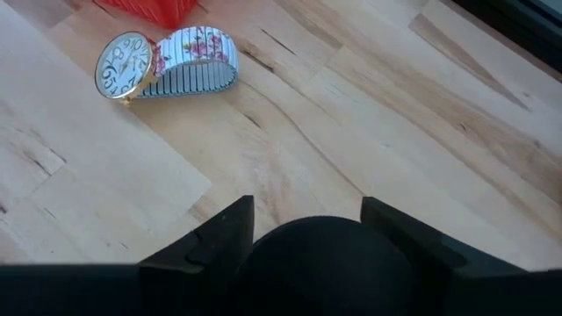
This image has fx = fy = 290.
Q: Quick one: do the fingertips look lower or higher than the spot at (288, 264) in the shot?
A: higher
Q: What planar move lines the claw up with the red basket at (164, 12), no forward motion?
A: 8.2 cm to the left / 7.8 cm up
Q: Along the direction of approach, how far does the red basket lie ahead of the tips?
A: 9.8 cm
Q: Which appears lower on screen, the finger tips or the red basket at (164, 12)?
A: the finger tips
